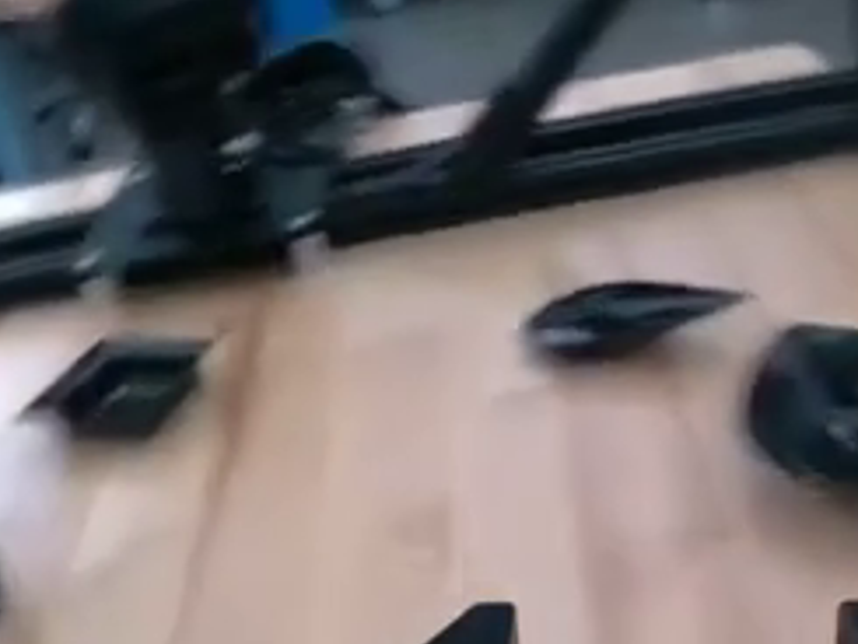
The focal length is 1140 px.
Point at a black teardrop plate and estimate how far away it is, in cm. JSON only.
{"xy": [600, 320], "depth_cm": 46.3}
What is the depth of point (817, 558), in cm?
35.5
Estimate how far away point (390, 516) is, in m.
0.40
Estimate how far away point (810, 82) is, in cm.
62.1
